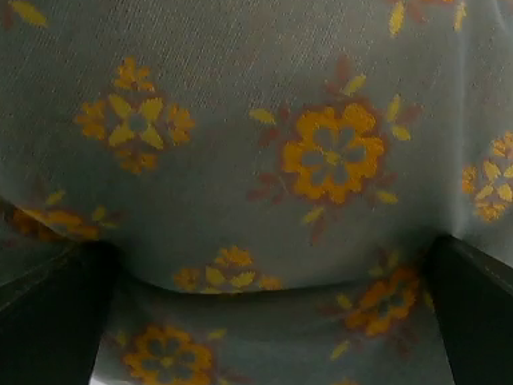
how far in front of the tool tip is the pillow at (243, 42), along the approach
0.009 m
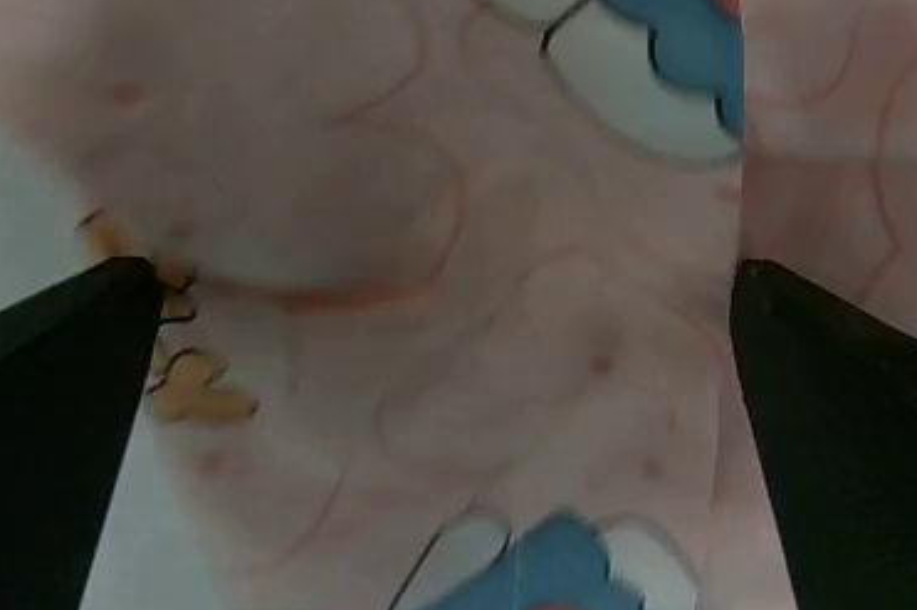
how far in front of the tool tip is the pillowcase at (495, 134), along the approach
0.011 m
